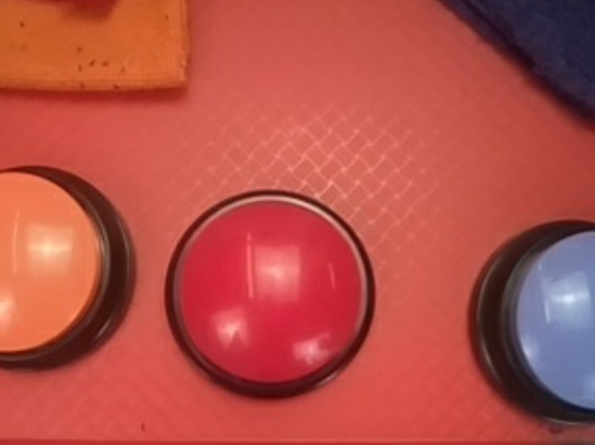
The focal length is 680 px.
Looking at the picture, what's the actual width of the red button at (267, 290)? [cm]
Answer:
I'd say 8.0 centimetres.
What distance separates the orange button at (17, 265) from the camera? [cm]
Answer:
25.4 centimetres or so.
Straight-line distance, the dark blue cloth at (573, 27) to the orange cloth at (81, 11)? [cm]
Answer:
Just about 20.9 centimetres.
